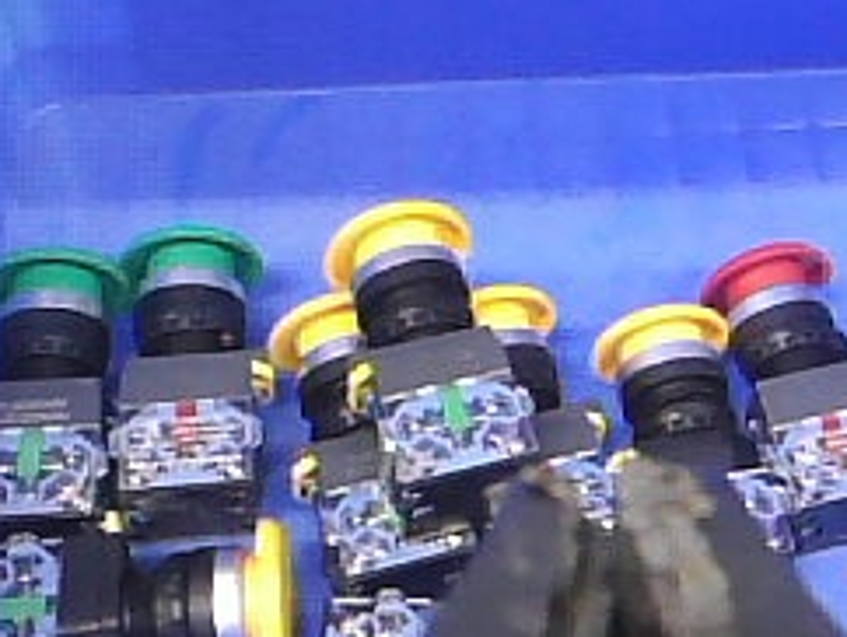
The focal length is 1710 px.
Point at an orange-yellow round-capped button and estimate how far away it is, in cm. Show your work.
Position in the image: (383, 225)
Opposite edges: (327, 257), (462, 218)
Span in the image = √((462 − 327)² + (257 − 218)²) = 141 px
Actual span ≈ 3.5 cm
Depth = focal length × actual span / span in the image = 1710 × 3.5 / 141 = 42.4 cm
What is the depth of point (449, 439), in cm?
39.8
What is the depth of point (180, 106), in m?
0.528
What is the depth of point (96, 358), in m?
0.440
